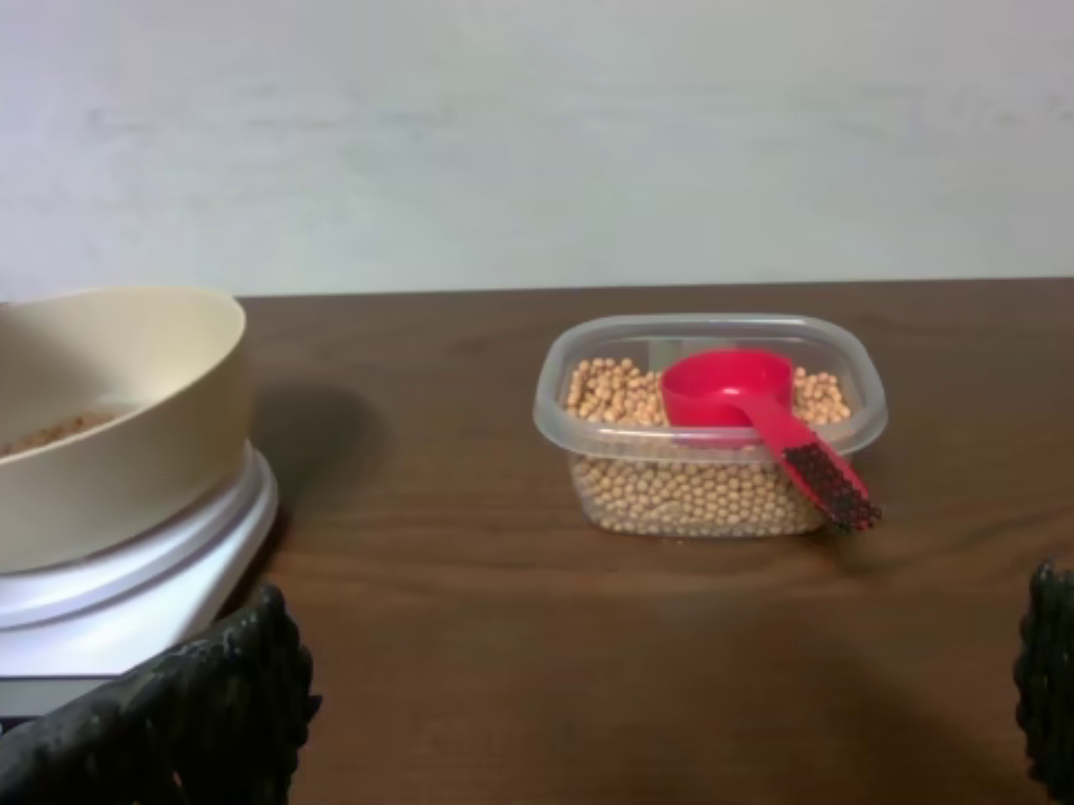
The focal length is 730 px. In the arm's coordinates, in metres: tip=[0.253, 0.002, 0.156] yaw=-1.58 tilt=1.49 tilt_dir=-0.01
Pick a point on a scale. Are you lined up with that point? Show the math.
Scale: at (50, 629)
Where the gripper would land if lowered straight down: below the picture
Offset right in the picture ≈ -0.240 m
Offset up in the picture ≈ 0.135 m
Picture right, in the arm's axes = (cos(yaw), sin(yaw)) = (cos(-1.58), sin(-1.58)) = (-0.009, -1.000)
Picture up, in the arm's axes = (-sin(yaw), cos(yaw)) = (1.000, -0.009)
Move = offset right × picture right + offset up × picture up = -0.240 × (-0.009, -1.000) + 0.135 × (1.000, -0.009) = (0.137, 0.239) m
Target = tip + move = (0.253, 0.002) + (0.137, 0.239) = (0.390, 0.241) m
Length of the move = √(0.137² + 0.239²) = 0.275 m
Lined up (within 0.02 m)? 0.275 ≥ 0.02, so no
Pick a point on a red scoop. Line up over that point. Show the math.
Red scoop: at (746, 399)
Where the gripper would land if lowered straight down: below the picture
Offset right in the picture ≈ 0.040 m
Offset up in the picture ≈ 0.212 m
Picture right, in the arm's axes = (cos(yaw), sin(yaw)) = (cos(-1.58), sin(-1.58)) = (-0.009, -1.000)
Picture up, in the arm's axes = (-sin(yaw), cos(yaw)) = (1.000, -0.009)
Move = offset right × picture right + offset up × picture up = 0.040 × (-0.009, -1.000) + 0.212 × (1.000, -0.009) = (0.212, -0.042) m
Target = tip + move = (0.253, 0.002) + (0.212, -0.042) = (0.465, -0.040) m
Length of the move = √(0.212² + (-0.042)²) = 0.216 m
Lined up to begin with (within 0.02 m)? 0.216 ≥ 0.02, so no
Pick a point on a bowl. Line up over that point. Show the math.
Bowl: at (128, 354)
Where the gripper would land if lowered straight down: below the picture
Offset right in the picture ≈ -0.275 m
Offset up in the picture ≈ 0.270 m
Picture right, in the arm's axes = (cos(yaw), sin(yaw)) = (cos(-1.58), sin(-1.58)) = (-0.009, -1.000)
Picture up, in the arm's axes = (-sin(yaw), cos(yaw)) = (1.000, -0.009)
Move = offset right × picture right + offset up × picture up = -0.275 × (-0.009, -1.000) + 0.270 × (1.000, -0.009) = (0.272, 0.273) m
Target = tip + move = (0.253, 0.002) + (0.272, 0.273) = (0.525, 0.275) m
Length of the move = √(0.272² + 0.273²) = 0.385 m
Lined up to begin with (within 0.02 m)? 0.385 ≥ 0.02, so no
